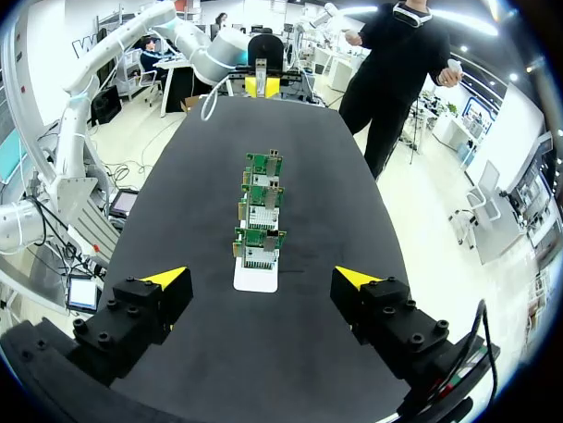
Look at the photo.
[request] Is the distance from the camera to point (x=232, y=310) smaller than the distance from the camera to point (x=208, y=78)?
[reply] Yes
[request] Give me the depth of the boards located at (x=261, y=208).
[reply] The depth at the boards located at (x=261, y=208) is 32.5cm.
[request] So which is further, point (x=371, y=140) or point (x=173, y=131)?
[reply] Ranking point (x=371, y=140) and point (x=173, y=131) by depth, the farther comes out as point (x=173, y=131).
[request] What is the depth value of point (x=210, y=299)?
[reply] The depth at point (x=210, y=299) is 30.9cm.
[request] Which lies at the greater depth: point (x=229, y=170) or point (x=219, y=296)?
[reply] Between point (x=229, y=170) and point (x=219, y=296), the greater distance from the camera belongs to point (x=229, y=170).
